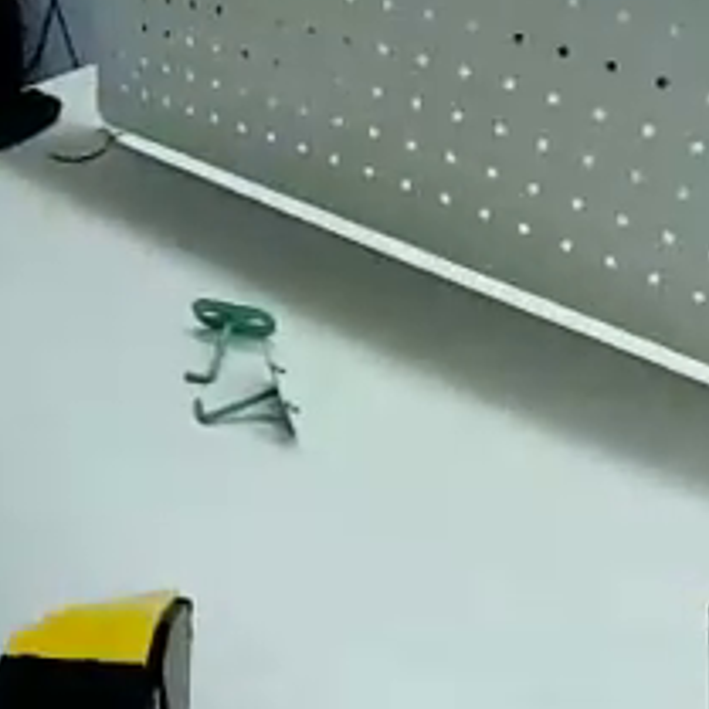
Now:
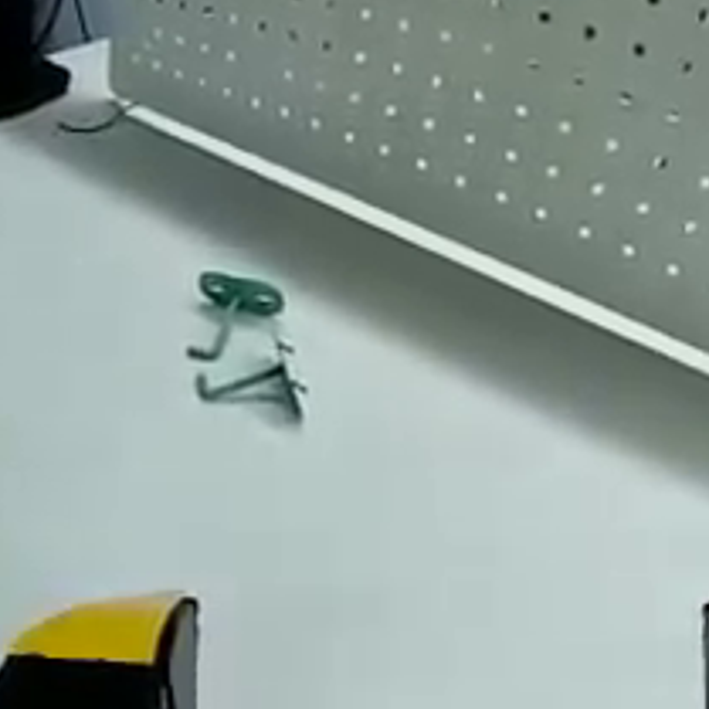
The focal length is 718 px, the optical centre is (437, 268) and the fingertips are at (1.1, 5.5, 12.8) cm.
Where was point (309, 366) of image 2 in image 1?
[301, 386]
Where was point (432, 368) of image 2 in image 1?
[424, 384]
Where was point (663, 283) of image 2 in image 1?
[646, 293]
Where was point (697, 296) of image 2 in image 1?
[680, 305]
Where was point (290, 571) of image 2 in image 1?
[288, 580]
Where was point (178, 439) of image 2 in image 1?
[174, 458]
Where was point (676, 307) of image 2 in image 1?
[661, 316]
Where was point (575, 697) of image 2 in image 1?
[570, 696]
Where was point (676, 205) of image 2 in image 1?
[655, 216]
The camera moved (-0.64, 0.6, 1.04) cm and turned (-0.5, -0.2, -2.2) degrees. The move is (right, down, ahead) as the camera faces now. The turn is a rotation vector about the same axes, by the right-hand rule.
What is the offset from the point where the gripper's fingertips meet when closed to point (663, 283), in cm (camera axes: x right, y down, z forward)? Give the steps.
Match in image 1: (646, 293)
Lens distortion: too large to triangulate
Depth by eye ≈ 36.5 cm
Right of the camera ≈ 11.9 cm
Down from the camera ≈ 0.8 cm
Offset = (right, down, depth) - fingertips = (11.9, 0.8, 36.5) - (1.1, 5.5, 12.8) = (10.8, -4.7, 23.7) cm
Would the fingertips close on that exact spot? no
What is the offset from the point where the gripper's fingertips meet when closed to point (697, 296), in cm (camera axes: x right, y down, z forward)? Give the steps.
Match in image 1: (680, 305)
Lens distortion: too large to triangulate
Depth by eye ≈ 35.8 cm
Right of the camera ≈ 13.6 cm
Down from the camera ≈ 1.5 cm
Offset = (right, down, depth) - fingertips = (13.6, 1.5, 35.8) - (1.1, 5.5, 12.8) = (12.5, -4.0, 23.0) cm
Would the fingertips close on that exact spot? no
